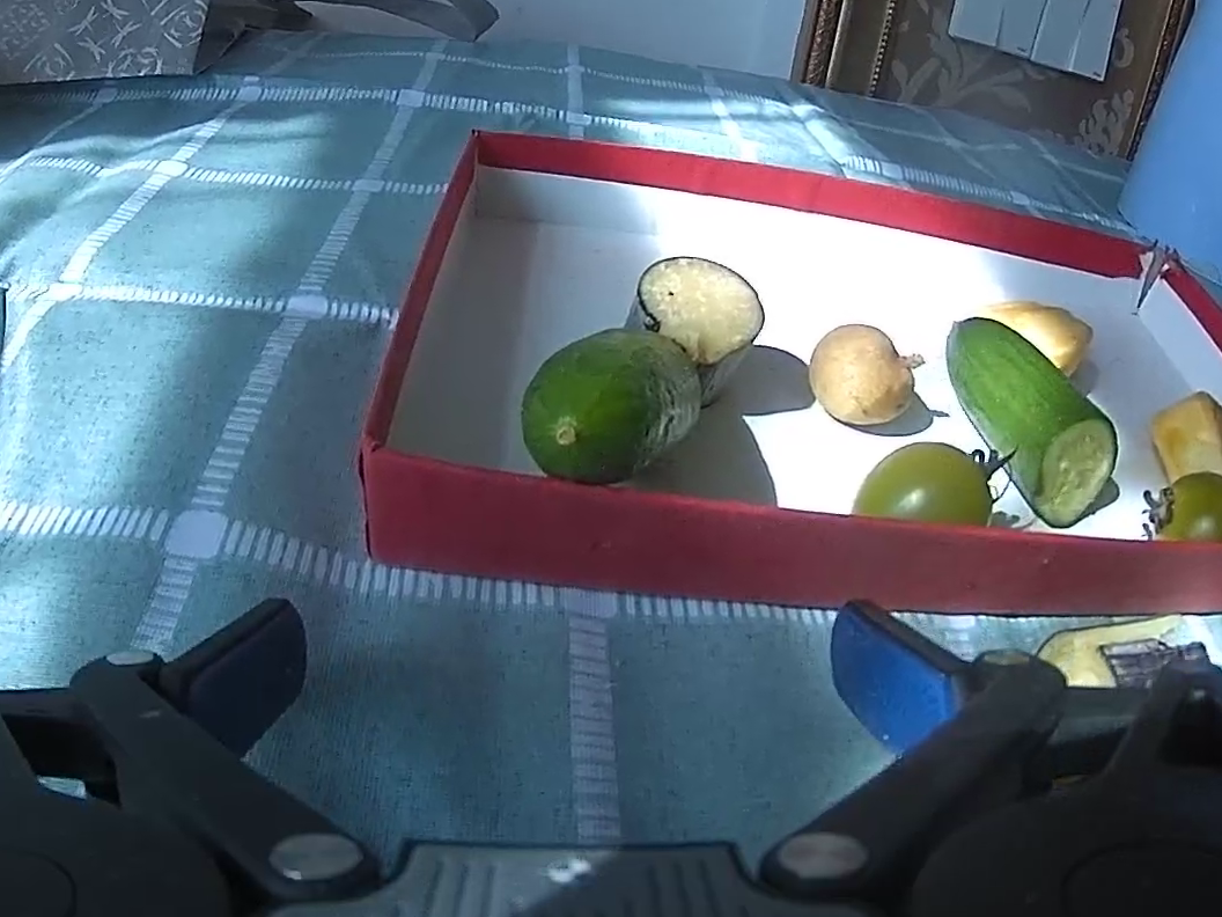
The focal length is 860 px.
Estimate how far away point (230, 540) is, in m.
0.181
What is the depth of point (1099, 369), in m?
0.299
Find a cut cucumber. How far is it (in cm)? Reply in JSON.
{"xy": [1032, 418], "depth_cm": 21.8}
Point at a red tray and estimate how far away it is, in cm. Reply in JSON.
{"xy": [830, 563], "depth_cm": 17.8}
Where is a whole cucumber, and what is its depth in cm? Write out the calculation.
Position in the image: (610, 406)
Edges: (566, 345), (649, 463)
Size in the image = sqrt((649 - 566)**2 + (463 - 345)**2) = 144 px
Physical size ~ 2.8 cm
Depth = focal length * physical size / size in the image = 860 * 2.8 / 144 = 16.7 cm
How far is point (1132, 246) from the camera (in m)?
0.334
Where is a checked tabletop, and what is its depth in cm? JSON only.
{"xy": [20, 314], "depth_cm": 24.3}
